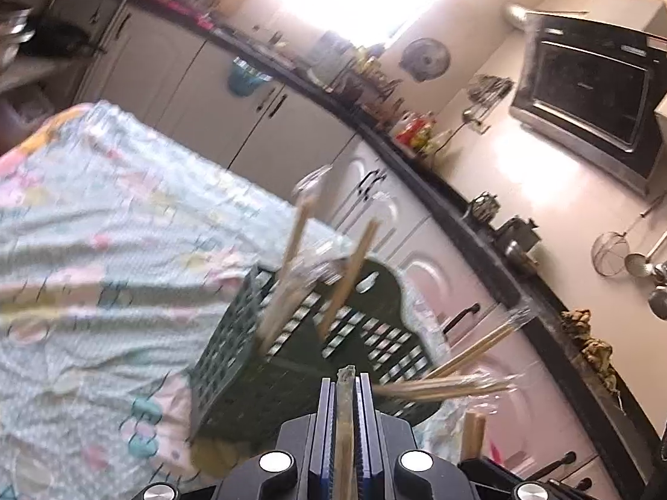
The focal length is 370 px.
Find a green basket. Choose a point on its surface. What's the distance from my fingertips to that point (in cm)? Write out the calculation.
Where the fingertips would meet: at (337, 400), depth ≈ 13.1 cm
Green basket: at (243, 393), depth ≈ 22.5 cm
Forward = object depth - fingertip depth = 22.5 - 13.1 = 9.4 cm
Right of the fingertips ≈ -5.9 cm
Down from the fingertips ≈ 2.2 cm
Distance = √(forward² + right² + down²) = √(9.4² + (-5.9)² + 2.2²) = 11.3 cm
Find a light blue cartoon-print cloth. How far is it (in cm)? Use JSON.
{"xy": [32, 336], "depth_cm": 20.4}
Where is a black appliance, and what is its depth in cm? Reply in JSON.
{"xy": [591, 89], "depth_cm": 101.7}
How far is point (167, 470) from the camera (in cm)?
21.5
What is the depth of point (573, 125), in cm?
116.8
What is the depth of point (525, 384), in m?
0.627
